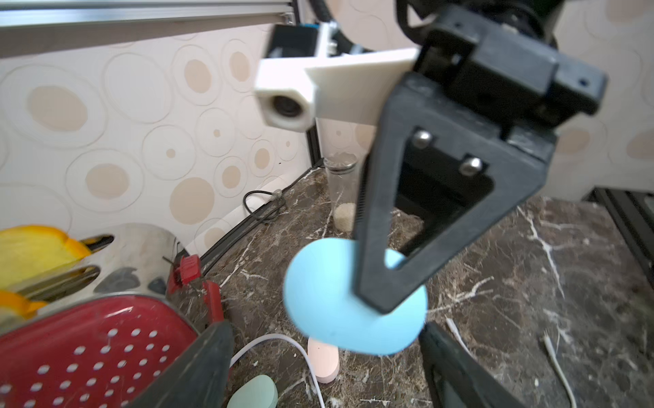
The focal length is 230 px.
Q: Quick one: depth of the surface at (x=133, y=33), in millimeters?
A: 376mm
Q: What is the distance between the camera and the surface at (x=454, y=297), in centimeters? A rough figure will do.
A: 36cm
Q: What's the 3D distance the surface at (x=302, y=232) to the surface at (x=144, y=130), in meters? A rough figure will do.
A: 0.36m
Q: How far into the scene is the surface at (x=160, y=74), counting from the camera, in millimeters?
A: 421mm
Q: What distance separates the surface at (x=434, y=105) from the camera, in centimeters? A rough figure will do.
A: 9cm
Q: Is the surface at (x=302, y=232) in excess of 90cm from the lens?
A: no
